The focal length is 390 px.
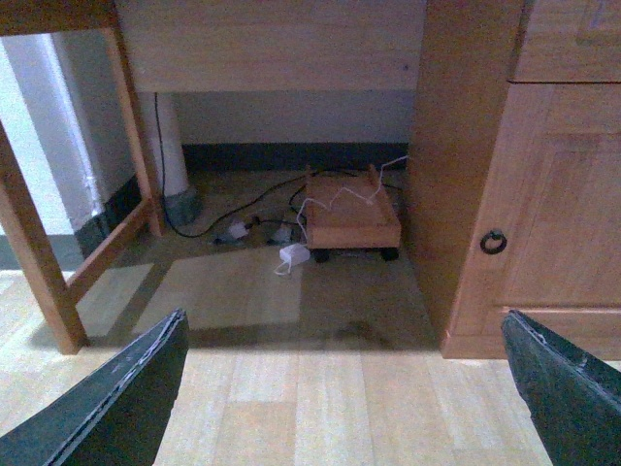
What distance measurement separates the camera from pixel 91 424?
0.210 feet

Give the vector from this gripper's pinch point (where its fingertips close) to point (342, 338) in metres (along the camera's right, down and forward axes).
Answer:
(0.059, 0.193, 0.725)

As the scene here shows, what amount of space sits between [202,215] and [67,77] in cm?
53.1

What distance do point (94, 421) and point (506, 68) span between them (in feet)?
1.96

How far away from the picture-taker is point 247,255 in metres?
1.09

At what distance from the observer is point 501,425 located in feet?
2.13

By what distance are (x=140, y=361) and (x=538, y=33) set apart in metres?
0.57

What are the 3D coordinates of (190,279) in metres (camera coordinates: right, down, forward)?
(-0.310, 0.107, 0.998)

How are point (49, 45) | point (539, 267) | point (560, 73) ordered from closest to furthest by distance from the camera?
point (560, 73) → point (539, 267) → point (49, 45)

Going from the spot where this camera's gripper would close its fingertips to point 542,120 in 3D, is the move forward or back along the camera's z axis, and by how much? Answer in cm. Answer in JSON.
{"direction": "forward", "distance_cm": 42.3}

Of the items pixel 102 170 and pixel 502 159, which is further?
pixel 102 170

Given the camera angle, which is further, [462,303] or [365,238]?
[365,238]

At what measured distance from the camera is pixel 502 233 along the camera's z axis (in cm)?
61.6

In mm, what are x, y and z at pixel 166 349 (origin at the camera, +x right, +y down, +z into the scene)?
(-32, 25, 86)

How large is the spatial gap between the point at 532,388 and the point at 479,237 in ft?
1.91

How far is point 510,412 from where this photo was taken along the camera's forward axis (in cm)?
66.9

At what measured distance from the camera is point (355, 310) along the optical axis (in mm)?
899

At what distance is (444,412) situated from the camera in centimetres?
67.4

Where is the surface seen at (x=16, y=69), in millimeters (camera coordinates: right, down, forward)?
(-630, -361, 821)

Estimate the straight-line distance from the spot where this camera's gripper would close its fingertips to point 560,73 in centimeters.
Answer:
55.2

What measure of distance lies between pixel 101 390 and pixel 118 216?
125.8 cm

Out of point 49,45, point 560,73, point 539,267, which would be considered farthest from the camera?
point 49,45

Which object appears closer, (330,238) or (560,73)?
(560,73)

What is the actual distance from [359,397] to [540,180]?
47.2 cm

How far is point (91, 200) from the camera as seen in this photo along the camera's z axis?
3.542ft

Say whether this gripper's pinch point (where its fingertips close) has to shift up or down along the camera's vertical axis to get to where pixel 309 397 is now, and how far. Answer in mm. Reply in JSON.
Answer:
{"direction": "down", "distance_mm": 269}

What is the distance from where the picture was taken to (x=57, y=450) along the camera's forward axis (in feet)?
0.19
